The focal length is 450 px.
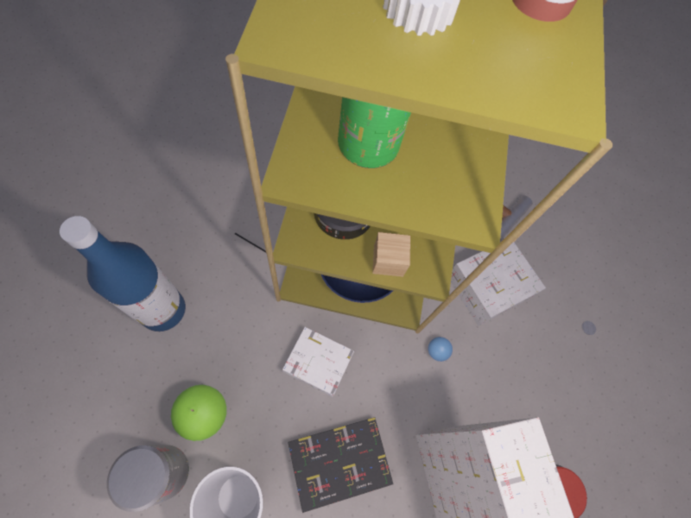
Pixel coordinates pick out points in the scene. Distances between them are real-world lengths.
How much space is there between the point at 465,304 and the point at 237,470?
0.45 meters

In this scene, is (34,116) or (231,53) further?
(231,53)

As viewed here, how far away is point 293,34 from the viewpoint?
29.5 centimetres

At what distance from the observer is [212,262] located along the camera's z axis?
776mm

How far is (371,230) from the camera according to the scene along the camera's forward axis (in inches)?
24.53

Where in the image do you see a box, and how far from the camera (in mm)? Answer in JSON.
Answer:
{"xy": [318, 361], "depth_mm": 699}

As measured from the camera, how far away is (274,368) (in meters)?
0.72

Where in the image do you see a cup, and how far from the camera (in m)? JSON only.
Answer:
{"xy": [227, 495], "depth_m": 0.639}

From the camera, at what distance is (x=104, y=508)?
2.049 feet

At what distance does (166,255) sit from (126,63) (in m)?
0.45

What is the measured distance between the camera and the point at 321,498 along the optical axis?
0.63m

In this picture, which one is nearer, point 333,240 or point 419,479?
point 333,240

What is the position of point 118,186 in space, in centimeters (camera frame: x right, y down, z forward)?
(-41.6, -13.4, 81.7)

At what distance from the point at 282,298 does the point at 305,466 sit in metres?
0.26

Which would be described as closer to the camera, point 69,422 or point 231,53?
point 69,422

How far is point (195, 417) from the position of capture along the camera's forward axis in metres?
0.61

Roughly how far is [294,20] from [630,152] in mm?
910

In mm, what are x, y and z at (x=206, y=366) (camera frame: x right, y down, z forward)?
(-222, 171, 708)

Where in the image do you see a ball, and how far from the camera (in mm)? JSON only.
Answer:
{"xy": [440, 349], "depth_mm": 711}

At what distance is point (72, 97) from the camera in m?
0.88
